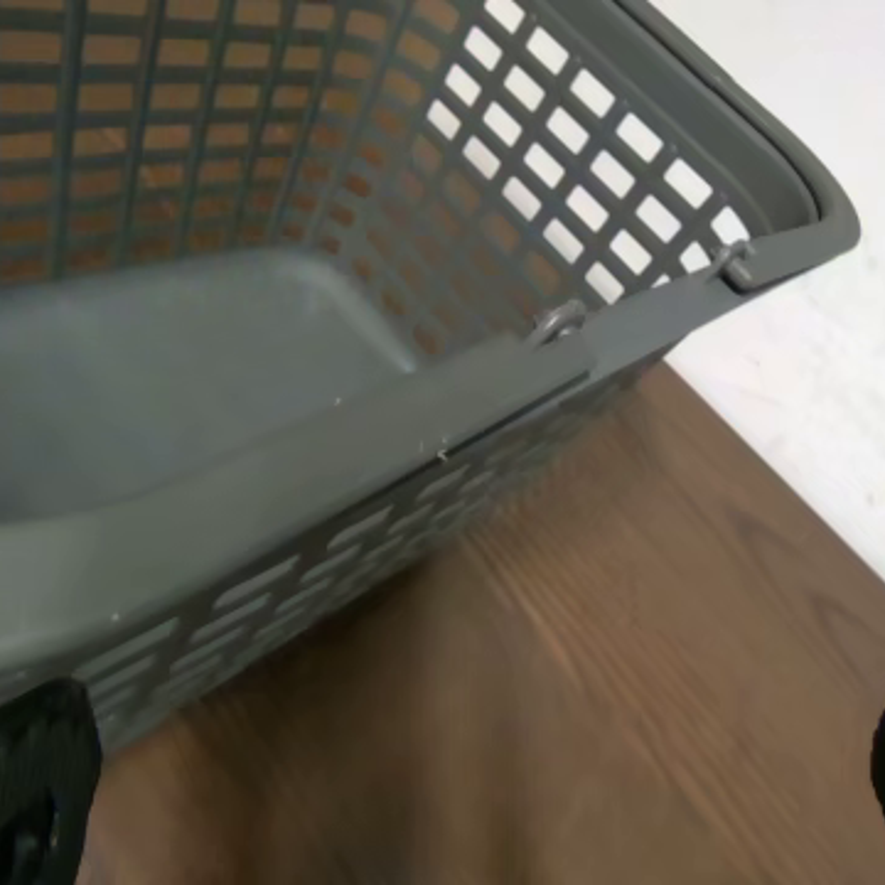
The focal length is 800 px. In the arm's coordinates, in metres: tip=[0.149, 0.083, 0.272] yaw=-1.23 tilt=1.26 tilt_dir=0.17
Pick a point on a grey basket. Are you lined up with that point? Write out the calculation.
Grey basket: at (510, 151)
Spot straight below the gripper: below the image
Gap right in the image ~ 0.062 m
Gap up in the image ~ 0.375 m
Image right, in the arm's axes = (cos(yaw), sin(yaw)) = (cos(-1.23), sin(-1.23)) = (0.334, -0.942)
Image up, in the arm's axes = (-sin(yaw), cos(yaw)) = (0.942, 0.334)
Move = gap right * image right + gap up * image up = 0.062 * (0.334, -0.942) + 0.375 * (0.942, 0.334) = (0.374, 0.067) m
New position = tip + move = (0.149, 0.083) + (0.374, 0.067) = (0.523, 0.150) m
Distance to move = sqrt(0.374**2 + 0.067**2) = 0.380 m
Lined up (within 0.02 m)? 0.380 >= 0.02, so no
